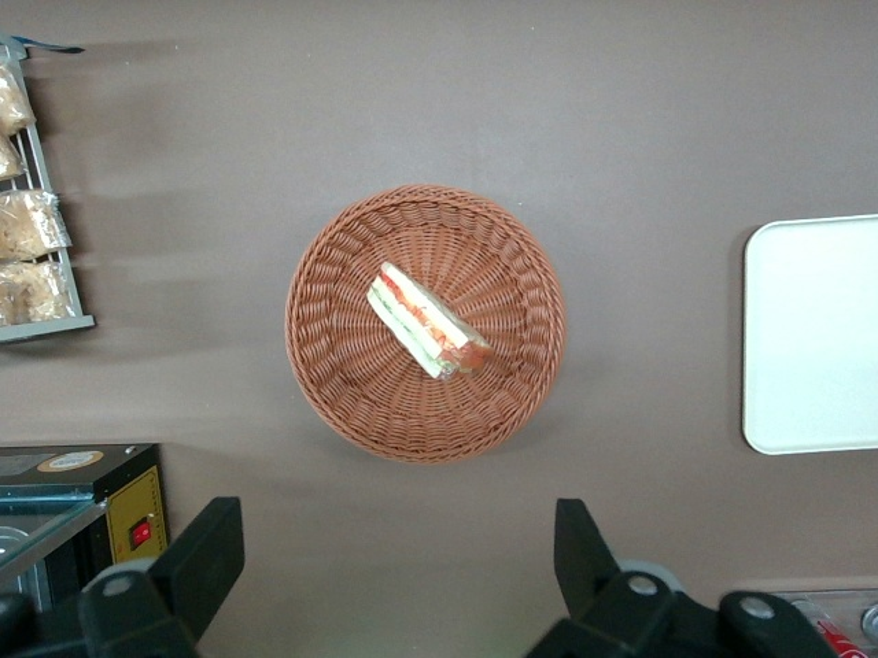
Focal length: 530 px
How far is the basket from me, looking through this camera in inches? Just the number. 23.4
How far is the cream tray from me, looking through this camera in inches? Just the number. 23.4
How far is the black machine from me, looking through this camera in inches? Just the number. 20.4
